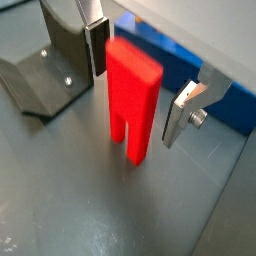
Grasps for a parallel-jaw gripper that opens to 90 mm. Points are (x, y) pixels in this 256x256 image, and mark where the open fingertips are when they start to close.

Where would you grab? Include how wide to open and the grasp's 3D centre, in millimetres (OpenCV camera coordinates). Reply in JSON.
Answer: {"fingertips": [[95, 70], [171, 123]], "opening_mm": 87, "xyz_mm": [4, -24, 148]}

